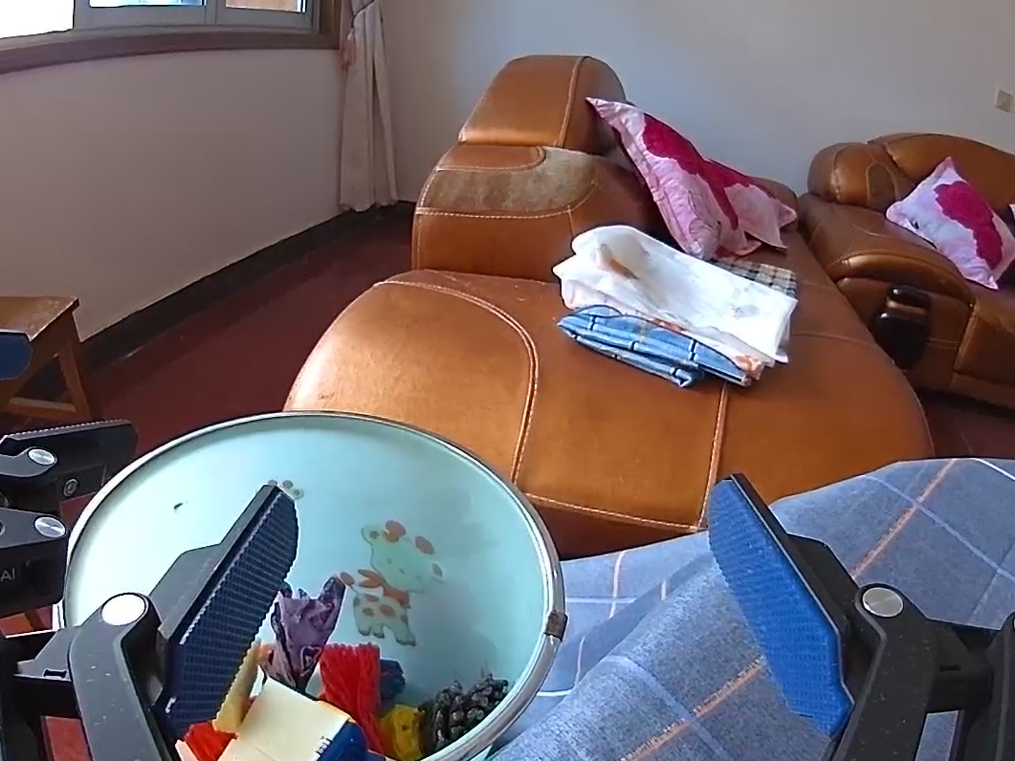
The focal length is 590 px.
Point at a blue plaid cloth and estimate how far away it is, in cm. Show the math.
Location: (602, 329)
Edges: (570, 314), (742, 385)
Apparent span = sqrt((742 - 570)^2 + (385 - 314)^2) = 186 px
True span: about 28.0 cm
Depth = focal length * true span / apparent span = 590 * 28.0 / 186 = 88.8 cm
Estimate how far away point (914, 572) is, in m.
0.203
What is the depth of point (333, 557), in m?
0.350
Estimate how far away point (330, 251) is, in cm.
243.9
